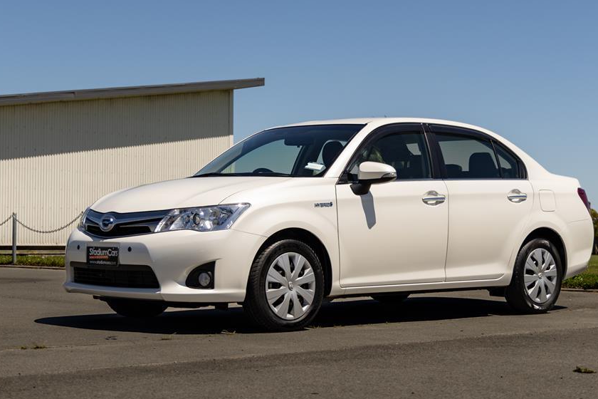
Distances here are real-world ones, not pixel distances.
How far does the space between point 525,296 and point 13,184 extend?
22518 mm

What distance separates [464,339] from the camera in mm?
7593

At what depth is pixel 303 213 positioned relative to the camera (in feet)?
27.2

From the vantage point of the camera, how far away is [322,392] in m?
5.32

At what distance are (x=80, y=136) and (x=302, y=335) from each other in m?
24.1

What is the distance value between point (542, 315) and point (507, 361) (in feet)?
11.5

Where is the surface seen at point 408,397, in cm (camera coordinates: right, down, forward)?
(52, 94, 516)

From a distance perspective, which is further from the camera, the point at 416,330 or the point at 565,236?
the point at 565,236

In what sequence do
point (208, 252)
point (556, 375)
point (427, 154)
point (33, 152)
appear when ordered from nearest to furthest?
point (556, 375), point (208, 252), point (427, 154), point (33, 152)

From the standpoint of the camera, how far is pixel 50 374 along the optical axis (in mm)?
5796

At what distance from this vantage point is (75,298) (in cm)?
1153

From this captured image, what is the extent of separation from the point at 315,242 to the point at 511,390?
322 cm

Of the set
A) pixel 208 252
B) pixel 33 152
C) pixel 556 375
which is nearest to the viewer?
pixel 556 375

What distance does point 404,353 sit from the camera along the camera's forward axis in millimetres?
6753

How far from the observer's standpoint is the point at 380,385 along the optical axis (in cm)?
554

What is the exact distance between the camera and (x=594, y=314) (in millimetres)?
9793

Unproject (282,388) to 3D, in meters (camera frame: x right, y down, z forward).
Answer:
(-0.08, 0.94, 5.41)

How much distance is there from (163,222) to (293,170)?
4.53 ft

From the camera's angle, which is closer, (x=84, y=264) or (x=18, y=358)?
(x=18, y=358)

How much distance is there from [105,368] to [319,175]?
122 inches

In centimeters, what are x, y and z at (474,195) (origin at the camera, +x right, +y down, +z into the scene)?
(155, -3, 958)

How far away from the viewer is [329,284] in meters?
8.51

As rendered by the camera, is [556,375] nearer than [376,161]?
Yes
